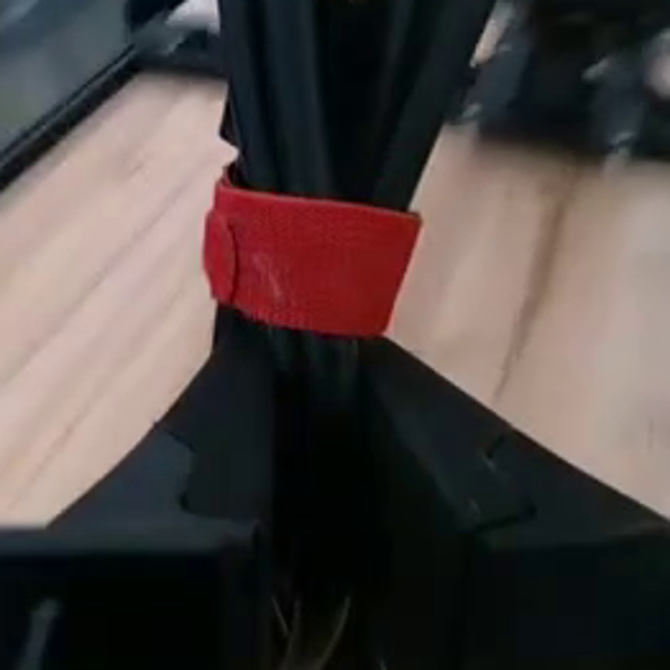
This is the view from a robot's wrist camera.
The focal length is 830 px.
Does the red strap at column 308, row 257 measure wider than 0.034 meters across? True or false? false
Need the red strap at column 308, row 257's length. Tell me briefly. Roughly 0.022 meters.
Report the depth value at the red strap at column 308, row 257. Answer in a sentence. It's about 0.087 meters away.
